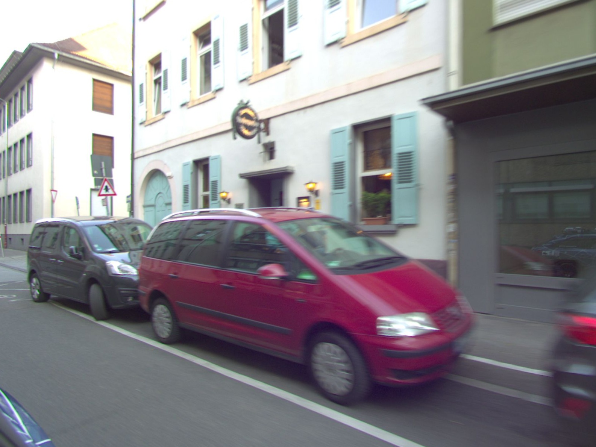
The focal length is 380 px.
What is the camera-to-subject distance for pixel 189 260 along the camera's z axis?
4499mm

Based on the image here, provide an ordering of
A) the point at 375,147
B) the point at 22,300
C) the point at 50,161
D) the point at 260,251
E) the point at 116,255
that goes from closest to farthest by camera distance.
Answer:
the point at 260,251
the point at 116,255
the point at 375,147
the point at 22,300
the point at 50,161

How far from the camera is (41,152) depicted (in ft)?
74.5

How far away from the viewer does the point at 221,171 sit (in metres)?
10.5

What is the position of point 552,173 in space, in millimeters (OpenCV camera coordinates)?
(6605, -1258, 9528)

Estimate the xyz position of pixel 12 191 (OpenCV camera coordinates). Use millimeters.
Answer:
(-20433, -2239, 27602)

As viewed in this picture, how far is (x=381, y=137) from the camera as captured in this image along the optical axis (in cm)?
739

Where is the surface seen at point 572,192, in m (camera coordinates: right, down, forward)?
(6.88, -0.76, 9.17)

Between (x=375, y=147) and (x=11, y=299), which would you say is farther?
(x=11, y=299)

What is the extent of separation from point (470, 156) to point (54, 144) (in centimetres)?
2443

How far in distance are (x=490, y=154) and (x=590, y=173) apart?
5.29 metres

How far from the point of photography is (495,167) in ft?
18.5

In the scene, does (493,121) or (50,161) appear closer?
(493,121)

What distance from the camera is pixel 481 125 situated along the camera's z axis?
578cm

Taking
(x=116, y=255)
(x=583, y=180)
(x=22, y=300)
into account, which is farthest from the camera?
(x=583, y=180)

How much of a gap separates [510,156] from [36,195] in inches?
1032

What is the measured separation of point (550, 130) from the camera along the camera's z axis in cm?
512

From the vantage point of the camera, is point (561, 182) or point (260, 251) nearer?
point (260, 251)

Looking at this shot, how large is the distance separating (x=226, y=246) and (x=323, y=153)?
443cm

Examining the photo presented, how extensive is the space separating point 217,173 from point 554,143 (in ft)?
25.9

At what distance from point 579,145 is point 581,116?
0.37m

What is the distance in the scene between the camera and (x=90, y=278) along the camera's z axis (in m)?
6.70

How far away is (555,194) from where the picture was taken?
942 cm
